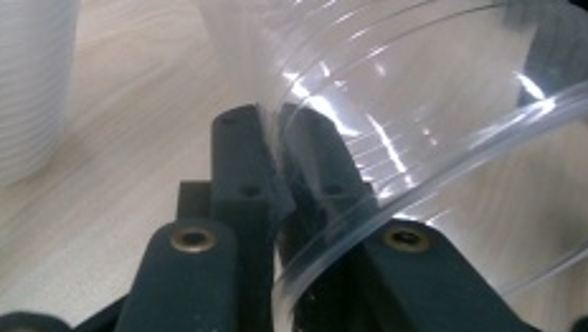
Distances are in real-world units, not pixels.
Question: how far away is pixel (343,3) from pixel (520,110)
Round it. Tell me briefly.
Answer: Around 3 cm, point to point.

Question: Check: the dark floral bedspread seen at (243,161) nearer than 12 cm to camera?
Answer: This photo doesn't show any dark floral bedspread.

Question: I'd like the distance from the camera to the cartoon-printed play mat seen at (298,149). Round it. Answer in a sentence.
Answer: No cartoon-printed play mat in view, so I can't say.

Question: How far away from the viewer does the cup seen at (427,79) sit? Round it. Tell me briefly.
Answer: Looks like 8 cm.

